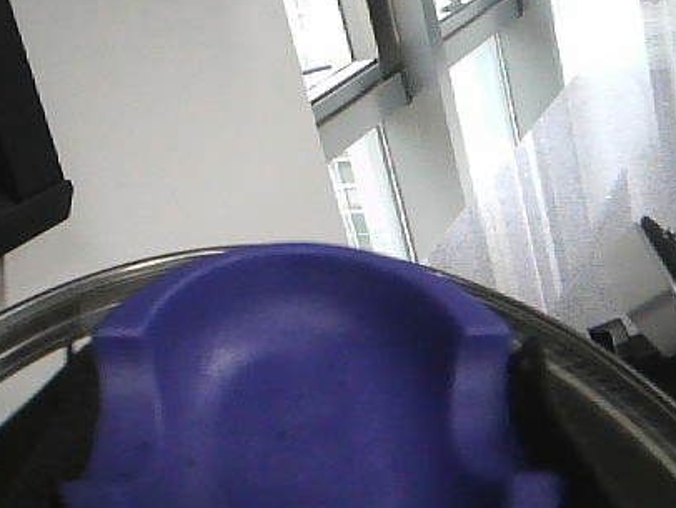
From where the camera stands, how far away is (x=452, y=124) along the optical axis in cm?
179.1

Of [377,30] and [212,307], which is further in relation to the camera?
[377,30]

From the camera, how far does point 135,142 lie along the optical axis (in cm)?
58.9

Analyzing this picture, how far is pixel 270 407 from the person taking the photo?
0.349ft

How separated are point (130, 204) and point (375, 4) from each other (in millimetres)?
1250

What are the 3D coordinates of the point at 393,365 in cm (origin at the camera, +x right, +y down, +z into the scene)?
(0.7, 1.4, 11.0)

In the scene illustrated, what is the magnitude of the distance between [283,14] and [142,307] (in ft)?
2.296

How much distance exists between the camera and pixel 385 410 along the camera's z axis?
106mm

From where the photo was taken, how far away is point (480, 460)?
98 millimetres

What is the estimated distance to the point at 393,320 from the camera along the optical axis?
0.113 m

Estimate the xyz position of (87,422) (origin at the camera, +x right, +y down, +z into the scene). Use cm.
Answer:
(-2.8, 1.9, 9.4)

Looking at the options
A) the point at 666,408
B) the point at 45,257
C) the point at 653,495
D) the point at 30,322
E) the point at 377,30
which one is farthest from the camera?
the point at 377,30

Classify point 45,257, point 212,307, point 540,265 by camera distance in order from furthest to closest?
point 540,265 > point 45,257 > point 212,307

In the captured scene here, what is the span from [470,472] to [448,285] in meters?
0.027

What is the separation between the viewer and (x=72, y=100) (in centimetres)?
53.9

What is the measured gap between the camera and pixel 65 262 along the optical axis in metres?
0.534

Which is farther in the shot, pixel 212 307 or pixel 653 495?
pixel 212 307

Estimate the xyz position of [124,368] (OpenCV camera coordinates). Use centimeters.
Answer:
(-2.5, 1.4, 9.9)

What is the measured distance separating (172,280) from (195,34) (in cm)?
58.2

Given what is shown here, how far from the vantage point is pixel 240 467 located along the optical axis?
0.100 m

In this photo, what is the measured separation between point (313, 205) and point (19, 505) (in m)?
0.724

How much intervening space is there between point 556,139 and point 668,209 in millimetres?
374
